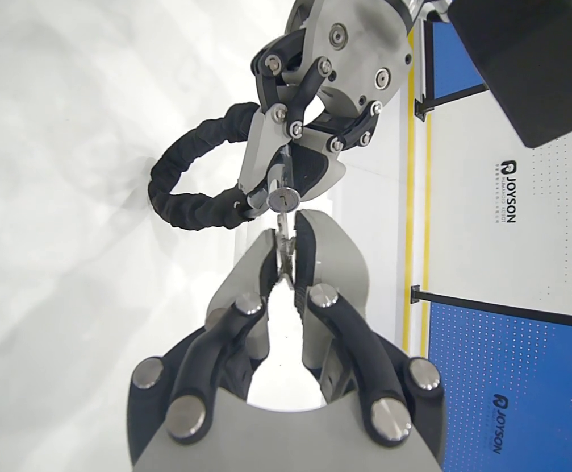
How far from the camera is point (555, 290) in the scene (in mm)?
1461

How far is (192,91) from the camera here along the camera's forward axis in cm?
41.9

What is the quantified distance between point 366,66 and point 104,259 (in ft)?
1.215

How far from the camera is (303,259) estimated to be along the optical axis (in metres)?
0.110

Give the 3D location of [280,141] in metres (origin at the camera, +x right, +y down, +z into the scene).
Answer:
(-0.004, -0.054, 0.155)

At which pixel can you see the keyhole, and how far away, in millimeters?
[284, 201], 137 millimeters

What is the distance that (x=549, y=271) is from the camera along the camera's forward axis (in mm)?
1490

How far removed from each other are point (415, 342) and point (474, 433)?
0.711 m

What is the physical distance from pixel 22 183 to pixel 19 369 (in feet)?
0.691

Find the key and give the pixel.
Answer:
(284, 225)

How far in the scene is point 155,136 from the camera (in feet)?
1.277

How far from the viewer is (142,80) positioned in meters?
0.375

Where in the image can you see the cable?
(183, 168)

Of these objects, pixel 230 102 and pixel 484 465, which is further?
pixel 484 465

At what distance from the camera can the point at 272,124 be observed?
0.496ft

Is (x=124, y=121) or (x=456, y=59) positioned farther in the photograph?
(x=456, y=59)

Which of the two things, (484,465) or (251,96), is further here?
(484,465)

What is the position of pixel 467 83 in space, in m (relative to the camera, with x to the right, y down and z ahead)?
(1.278, -1.074, 1.767)

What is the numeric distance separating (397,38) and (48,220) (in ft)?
1.300

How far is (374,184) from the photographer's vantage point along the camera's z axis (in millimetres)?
1726
